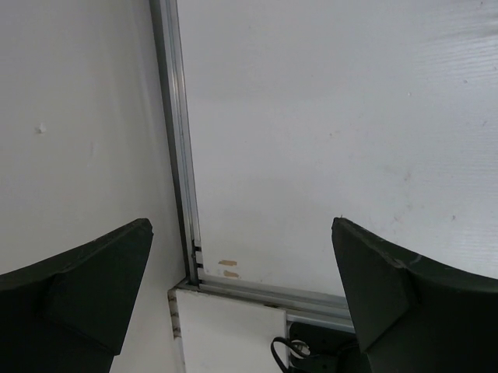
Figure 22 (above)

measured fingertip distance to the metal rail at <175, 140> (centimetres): 36.5
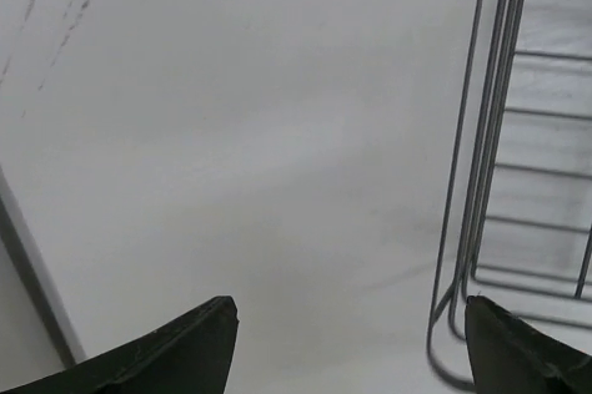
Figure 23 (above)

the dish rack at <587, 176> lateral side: right
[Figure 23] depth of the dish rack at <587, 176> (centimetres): 28.7
